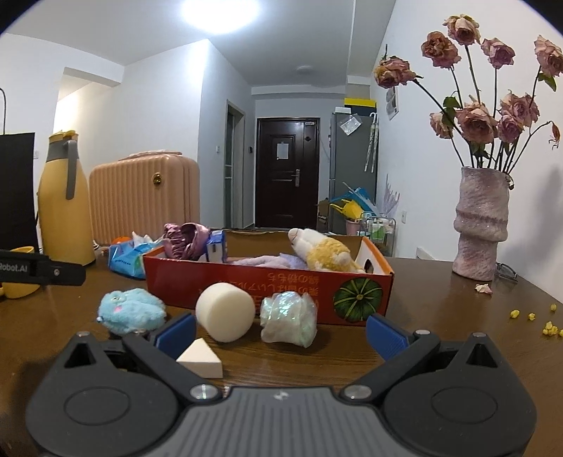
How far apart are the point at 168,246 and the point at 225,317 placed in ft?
0.577

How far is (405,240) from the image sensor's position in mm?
1708

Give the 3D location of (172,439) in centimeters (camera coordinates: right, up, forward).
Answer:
(-2.1, -3.6, 3.8)

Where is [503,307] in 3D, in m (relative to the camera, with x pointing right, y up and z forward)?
(0.384, -0.094, 0.327)

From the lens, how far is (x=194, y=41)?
2.265m

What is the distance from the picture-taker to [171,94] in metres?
2.493

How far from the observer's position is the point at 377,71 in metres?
0.346

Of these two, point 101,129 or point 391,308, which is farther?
point 101,129

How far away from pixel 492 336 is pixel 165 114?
3352mm

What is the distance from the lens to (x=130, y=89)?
100.17 inches

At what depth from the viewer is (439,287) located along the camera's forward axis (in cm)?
42.5

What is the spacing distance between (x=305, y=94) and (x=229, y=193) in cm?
235.7

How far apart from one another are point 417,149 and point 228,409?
70.59 inches

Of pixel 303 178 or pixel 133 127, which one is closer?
pixel 133 127

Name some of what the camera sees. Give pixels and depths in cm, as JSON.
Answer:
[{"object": "red cardboard box", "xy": [246, 280], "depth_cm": 31.1}, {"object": "white foam cylinder", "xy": [224, 311], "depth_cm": 26.0}, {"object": "white-and-yellow plush", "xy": [325, 255], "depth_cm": 35.3}, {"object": "iridescent scrunchy ball", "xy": [290, 319], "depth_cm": 25.3}, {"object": "fluffy blue plush", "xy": [131, 310], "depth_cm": 25.3}, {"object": "small white wedge sponge", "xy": [202, 362], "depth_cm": 21.0}]

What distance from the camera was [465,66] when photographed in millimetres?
660

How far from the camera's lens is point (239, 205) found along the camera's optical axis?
417.4cm
